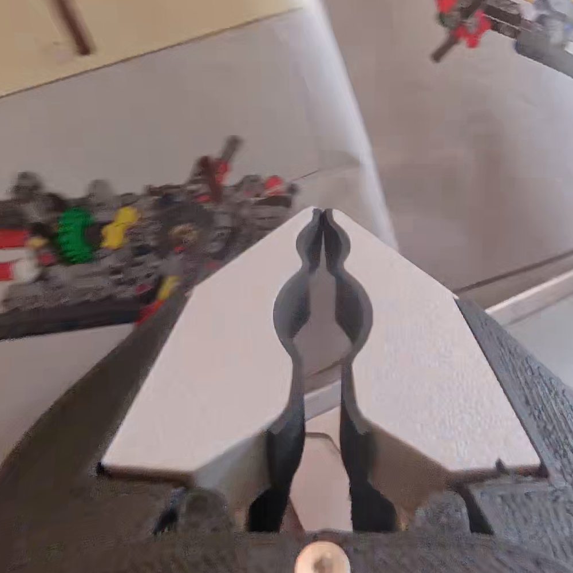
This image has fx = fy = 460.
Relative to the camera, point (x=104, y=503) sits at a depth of 6.5 centimeters.
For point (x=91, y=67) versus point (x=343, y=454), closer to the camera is point (x=91, y=67).
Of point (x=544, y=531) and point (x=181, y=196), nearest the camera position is point (x=544, y=531).
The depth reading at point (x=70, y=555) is 6.0 centimeters.
